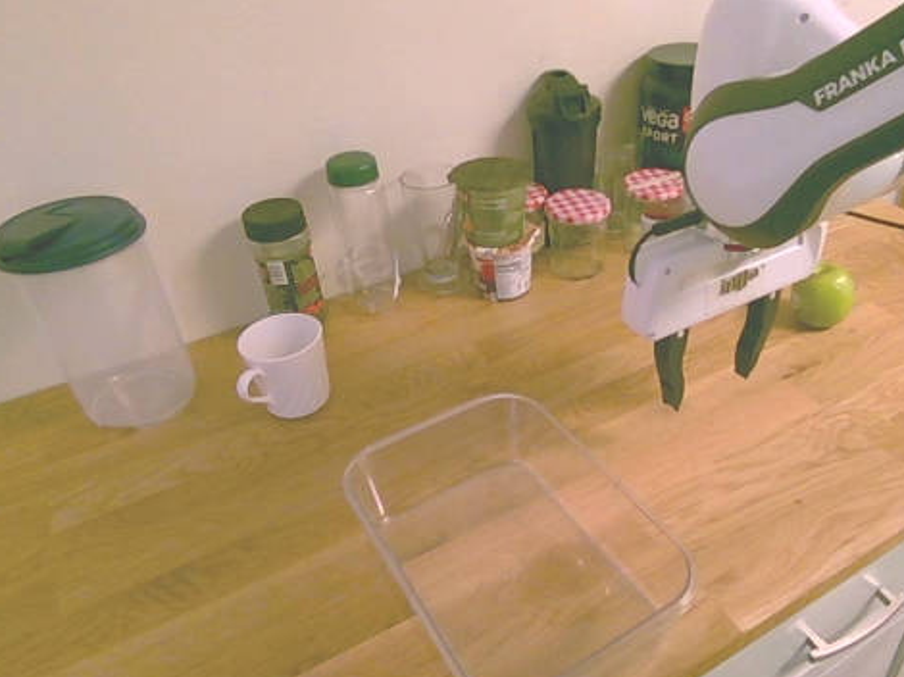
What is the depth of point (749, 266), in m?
0.622
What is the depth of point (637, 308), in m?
0.591
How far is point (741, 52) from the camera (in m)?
0.501
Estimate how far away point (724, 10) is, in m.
0.504
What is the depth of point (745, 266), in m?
0.621
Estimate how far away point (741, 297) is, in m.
0.636
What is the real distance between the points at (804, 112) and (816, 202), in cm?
4.9
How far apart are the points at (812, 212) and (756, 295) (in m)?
0.234
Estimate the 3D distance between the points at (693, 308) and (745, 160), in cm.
20.4
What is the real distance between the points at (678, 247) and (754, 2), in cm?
17.4
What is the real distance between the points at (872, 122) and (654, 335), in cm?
26.0
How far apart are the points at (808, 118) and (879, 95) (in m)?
0.037
